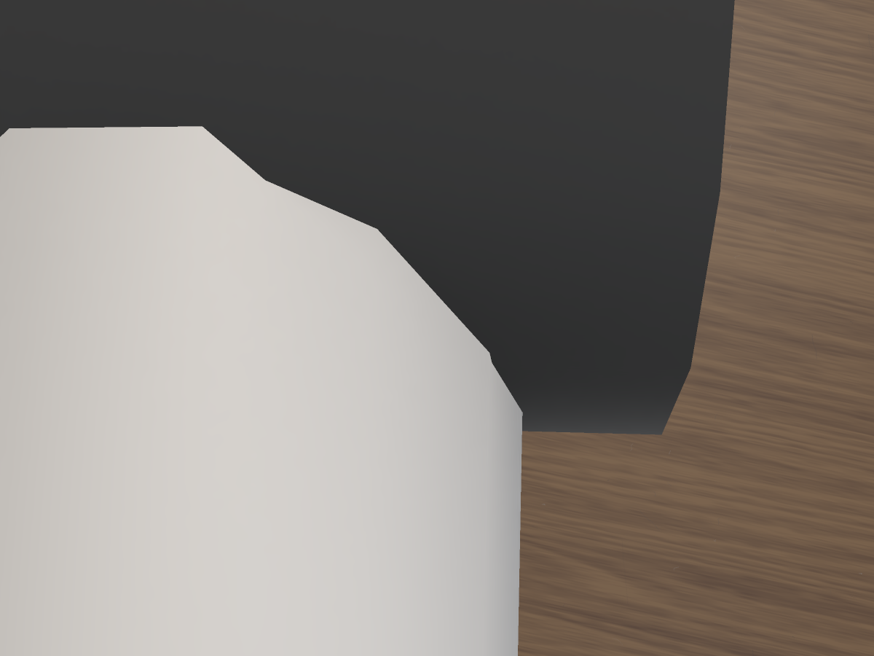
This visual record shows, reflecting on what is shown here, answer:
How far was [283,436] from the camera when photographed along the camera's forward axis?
166mm

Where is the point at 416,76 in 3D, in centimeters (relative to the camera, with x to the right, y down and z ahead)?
(-0.2, -2.4, 16.7)

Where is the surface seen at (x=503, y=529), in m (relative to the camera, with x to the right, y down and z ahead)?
(0.007, 0.022, 0.190)

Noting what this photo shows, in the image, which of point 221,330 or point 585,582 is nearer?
point 221,330

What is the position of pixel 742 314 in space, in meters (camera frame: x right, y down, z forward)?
(0.231, -0.010, 1.329)

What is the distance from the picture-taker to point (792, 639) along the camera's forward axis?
1.294 m

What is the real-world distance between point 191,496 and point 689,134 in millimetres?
58

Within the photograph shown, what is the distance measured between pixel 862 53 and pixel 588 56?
4.090ft

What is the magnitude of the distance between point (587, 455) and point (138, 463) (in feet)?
3.819

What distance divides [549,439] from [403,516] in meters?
1.148

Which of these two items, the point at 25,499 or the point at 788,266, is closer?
the point at 25,499

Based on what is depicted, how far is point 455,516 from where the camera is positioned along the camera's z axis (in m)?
0.178

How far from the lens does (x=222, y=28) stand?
0.166 meters

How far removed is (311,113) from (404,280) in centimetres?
2.0

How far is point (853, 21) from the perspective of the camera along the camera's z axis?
4.469ft

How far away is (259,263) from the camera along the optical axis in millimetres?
168

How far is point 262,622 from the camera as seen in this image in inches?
6.33

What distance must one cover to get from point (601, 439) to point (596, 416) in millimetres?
1119

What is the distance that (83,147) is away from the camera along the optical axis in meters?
0.169

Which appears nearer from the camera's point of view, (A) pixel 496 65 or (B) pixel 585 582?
(A) pixel 496 65

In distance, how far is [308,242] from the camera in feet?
0.561
